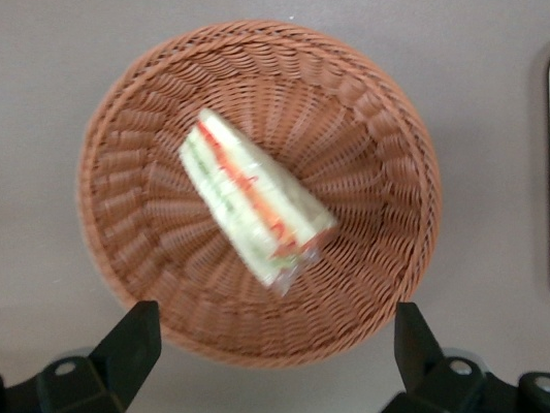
**Could you work out how far sideways the hand has to go to line up with the basket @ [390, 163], in millimeters?**
81 mm right, more or less.

**Estimate the distance between the fingertips and the sandwich. Answer in millimeters.**
approx 117 mm

